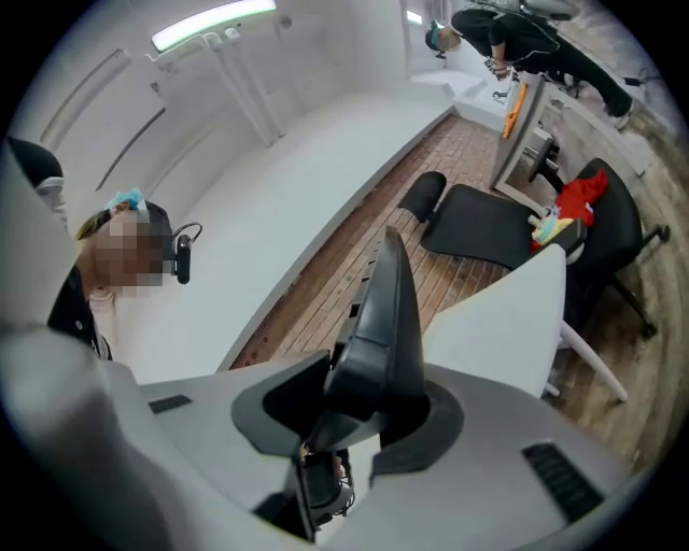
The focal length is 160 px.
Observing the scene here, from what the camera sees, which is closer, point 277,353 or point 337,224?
point 277,353

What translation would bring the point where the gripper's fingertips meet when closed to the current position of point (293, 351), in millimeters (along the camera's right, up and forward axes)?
(-266, -324, 645)

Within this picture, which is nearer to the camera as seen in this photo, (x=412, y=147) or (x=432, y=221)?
(x=432, y=221)

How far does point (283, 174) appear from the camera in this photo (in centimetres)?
107.1

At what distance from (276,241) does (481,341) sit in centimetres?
92.3

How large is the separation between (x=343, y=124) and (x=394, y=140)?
0.64 meters

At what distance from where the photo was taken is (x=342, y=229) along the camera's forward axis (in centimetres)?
94.3

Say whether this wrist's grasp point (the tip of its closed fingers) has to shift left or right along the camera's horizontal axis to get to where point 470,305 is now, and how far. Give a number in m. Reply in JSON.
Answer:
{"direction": "right", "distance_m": 0.335}

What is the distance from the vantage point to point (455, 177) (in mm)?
953

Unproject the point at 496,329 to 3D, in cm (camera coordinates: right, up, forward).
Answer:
(25.1, -9.1, 21.3)

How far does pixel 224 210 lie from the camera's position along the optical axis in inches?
43.18

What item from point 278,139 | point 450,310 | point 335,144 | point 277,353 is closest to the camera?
point 450,310

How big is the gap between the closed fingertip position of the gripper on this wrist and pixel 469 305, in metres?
0.44

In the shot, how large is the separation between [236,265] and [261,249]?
0.19m

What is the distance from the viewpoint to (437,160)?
1044 millimetres

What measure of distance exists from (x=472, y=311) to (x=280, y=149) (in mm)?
1878

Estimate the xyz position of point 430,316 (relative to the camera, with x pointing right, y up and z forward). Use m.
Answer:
(0.370, -0.187, 0.687)

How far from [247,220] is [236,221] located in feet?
0.39

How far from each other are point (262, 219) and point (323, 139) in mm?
928

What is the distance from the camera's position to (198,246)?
101.4 cm

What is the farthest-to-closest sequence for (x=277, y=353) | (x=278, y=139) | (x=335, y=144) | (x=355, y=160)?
(x=278, y=139) → (x=335, y=144) → (x=355, y=160) → (x=277, y=353)

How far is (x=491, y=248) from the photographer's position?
1.825 ft

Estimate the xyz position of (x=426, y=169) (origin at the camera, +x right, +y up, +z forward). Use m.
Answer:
(0.581, 0.788, 1.022)

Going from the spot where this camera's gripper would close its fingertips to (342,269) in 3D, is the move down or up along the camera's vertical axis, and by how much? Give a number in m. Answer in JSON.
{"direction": "up", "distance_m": 0.085}

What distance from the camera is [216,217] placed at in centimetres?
108.8

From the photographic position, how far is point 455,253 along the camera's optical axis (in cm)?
62.5

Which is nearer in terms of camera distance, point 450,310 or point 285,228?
point 450,310
